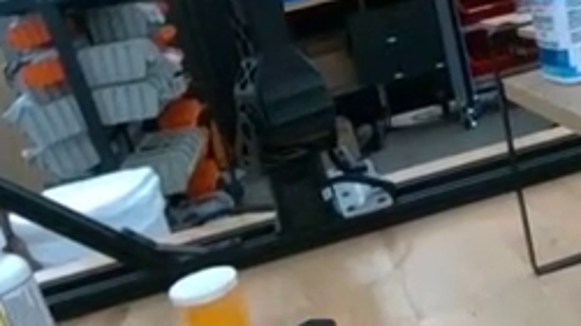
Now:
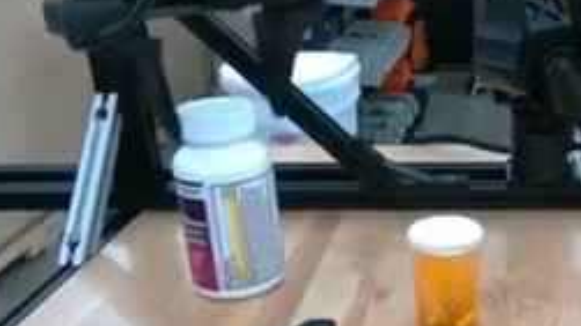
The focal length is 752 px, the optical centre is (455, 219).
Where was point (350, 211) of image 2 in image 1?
[138, 300]
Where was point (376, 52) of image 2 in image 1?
[172, 159]
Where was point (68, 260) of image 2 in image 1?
out of view
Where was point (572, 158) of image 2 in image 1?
[329, 196]
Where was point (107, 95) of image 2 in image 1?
out of view
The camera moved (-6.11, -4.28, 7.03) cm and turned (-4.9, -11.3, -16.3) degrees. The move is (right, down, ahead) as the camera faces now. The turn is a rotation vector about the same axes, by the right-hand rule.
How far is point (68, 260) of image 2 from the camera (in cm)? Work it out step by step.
Same point in image 1: out of view, so can't triangulate
Depth by eye ≈ 57.1 cm
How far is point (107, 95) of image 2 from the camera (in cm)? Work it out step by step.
Same point in image 1: out of view, so can't triangulate
Depth by eye ≈ 62.2 cm
